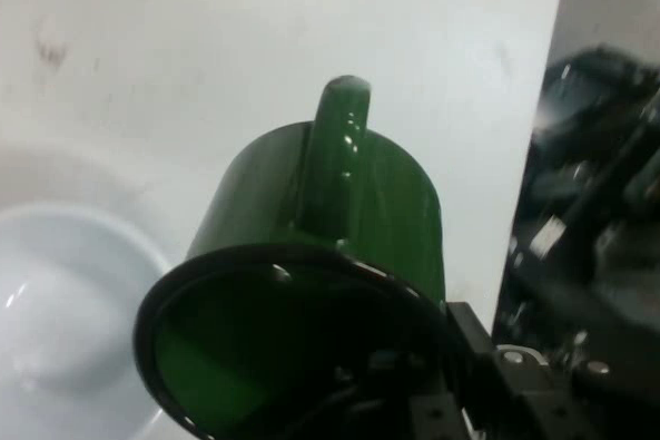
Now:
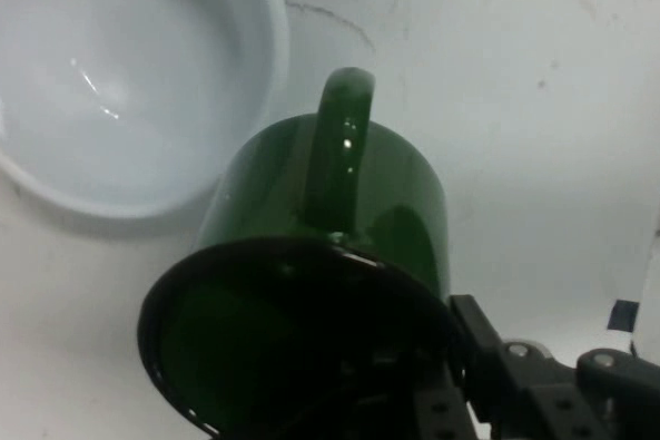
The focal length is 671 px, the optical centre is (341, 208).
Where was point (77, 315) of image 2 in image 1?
out of view
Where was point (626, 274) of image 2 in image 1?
out of view
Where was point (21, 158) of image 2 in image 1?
out of view
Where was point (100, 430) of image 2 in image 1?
out of view
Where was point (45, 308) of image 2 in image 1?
out of view
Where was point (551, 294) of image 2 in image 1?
out of view
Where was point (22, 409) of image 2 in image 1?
out of view
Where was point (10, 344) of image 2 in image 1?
out of view
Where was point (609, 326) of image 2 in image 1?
out of view
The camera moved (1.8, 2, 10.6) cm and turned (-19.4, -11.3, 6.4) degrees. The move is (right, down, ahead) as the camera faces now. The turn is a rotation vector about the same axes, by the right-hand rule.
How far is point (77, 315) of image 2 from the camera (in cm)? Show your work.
Match in image 1: out of view, so can't triangulate
Depth by eye ≈ 38.4 cm
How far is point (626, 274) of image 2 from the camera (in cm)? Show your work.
Match in image 1: out of view, so can't triangulate
Depth by eye ≈ 36.9 cm
